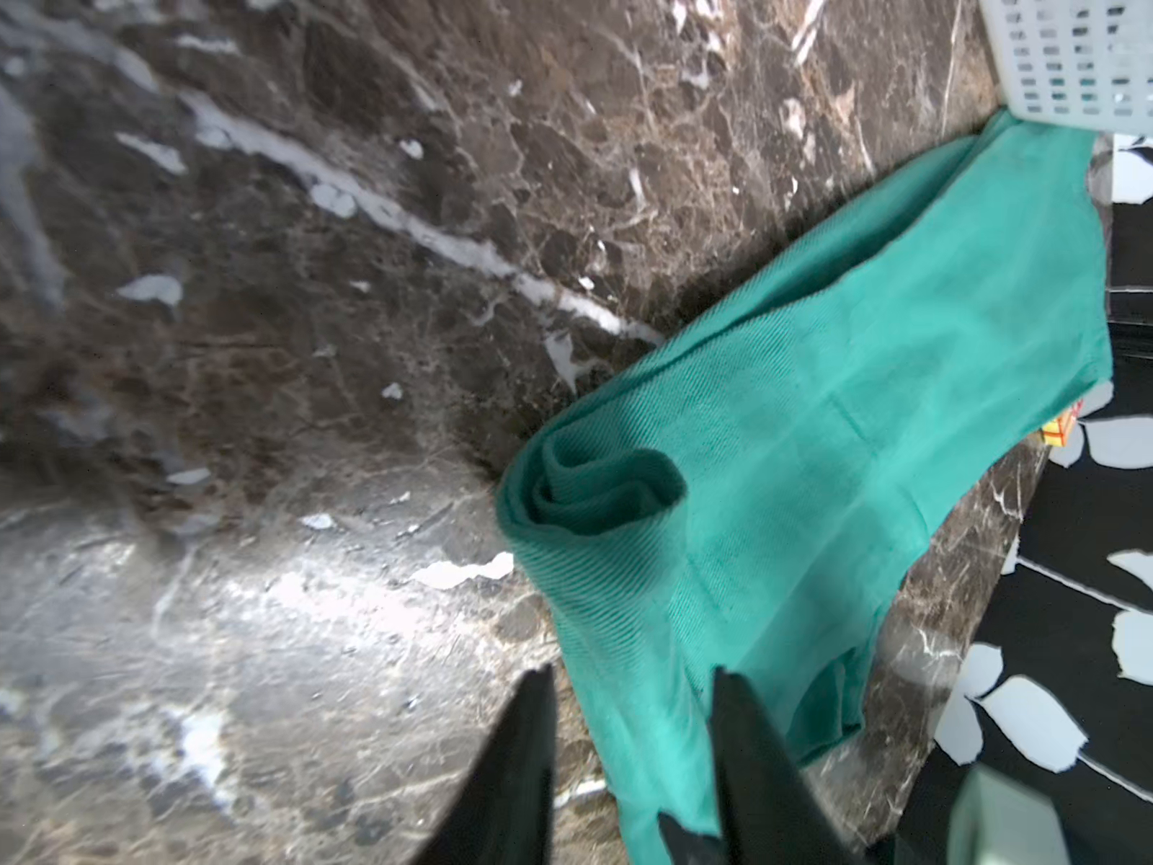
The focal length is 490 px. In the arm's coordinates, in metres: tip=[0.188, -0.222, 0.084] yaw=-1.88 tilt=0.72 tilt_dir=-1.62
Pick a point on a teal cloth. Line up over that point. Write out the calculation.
Teal cloth: at (723, 509)
Spot straight below the gripper: (496, 543)
Gap right in the image ≈ 0.083 m
Gap up in the image ≈ -0.009 m (measured parallel to the ground, though from here the point appears above the landing spot)
Image right, in the arm's axes = (cos(yaw), sin(yaw)) = (cos(-1.88), sin(-1.88)) = (-0.304, -0.953)
Image up, in the arm's axes = (-sin(yaw), cos(yaw)) = (0.953, -0.304)
Move = gap right · image right + gap up · image up = 0.083 · (-0.304, -0.953) + (-0.009) · (0.953, -0.304) = (-0.034, -0.076) m
New position = tip + move = (0.188, -0.222) + (-0.034, -0.076) = (0.154, -0.298) m
Distance to move = √((-0.034)² + (-0.076)²) = 0.083 m
Lined up before the move (within 0.02 m)? 0.083 ≥ 0.02, so no
